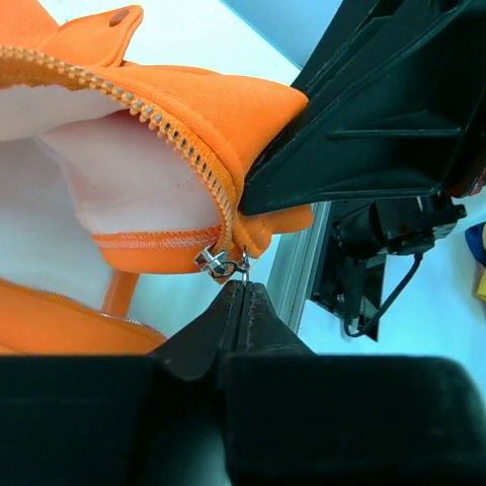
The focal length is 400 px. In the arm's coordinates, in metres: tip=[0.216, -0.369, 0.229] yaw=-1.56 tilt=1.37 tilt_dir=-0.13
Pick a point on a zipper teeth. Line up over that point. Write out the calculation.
Zipper teeth: at (171, 137)
Spot straight below the gripper: (100, 361)
Error right in the image ~ -0.050 m, after correcting for the viewing angle (in raw pixels, the point is right of the landing spot)
Error up in the image ~ 0.020 m
Image right, in the arm's axes = (cos(yaw), sin(yaw)) = (cos(-1.56), sin(-1.56)) = (0.011, -1.000)
Image up, in the arm's axes = (-sin(yaw), cos(yaw)) = (1.000, 0.011)
Move = error right * image right + error up * image up = -0.050 * (0.011, -1.000) + 0.020 * (1.000, 0.011) = (0.019, 0.050) m
New position = tip + move = (0.216, -0.369) + (0.019, 0.050) = (0.235, -0.319) m
Length of the move = sqrt(0.019**2 + 0.050**2) = 0.053 m
Already lined up (within 0.02 m)? 0.053 >= 0.02, so no
